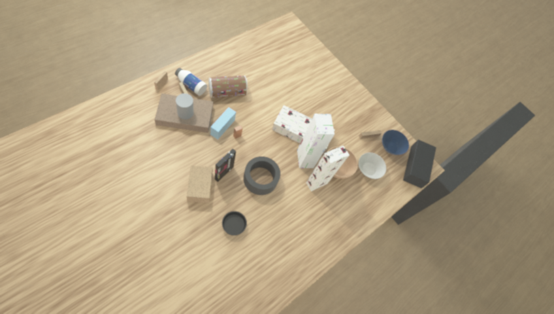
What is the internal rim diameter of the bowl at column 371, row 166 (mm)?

91

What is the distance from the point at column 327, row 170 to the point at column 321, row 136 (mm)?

96

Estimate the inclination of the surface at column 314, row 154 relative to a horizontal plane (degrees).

90

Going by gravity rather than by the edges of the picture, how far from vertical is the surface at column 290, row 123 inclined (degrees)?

90

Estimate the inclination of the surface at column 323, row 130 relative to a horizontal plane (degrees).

1

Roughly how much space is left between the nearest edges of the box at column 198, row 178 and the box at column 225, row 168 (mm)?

8

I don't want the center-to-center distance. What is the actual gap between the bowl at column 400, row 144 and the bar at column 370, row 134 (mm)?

13

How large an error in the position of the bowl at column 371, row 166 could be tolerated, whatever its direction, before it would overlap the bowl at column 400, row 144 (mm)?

34

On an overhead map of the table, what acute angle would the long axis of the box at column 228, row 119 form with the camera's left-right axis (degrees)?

58

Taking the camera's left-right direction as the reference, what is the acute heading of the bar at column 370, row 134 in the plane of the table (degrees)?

13

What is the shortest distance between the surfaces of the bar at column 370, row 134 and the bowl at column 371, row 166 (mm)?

68

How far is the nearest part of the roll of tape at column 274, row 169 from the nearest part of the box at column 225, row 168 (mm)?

37

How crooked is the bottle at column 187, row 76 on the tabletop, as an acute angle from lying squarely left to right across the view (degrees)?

37

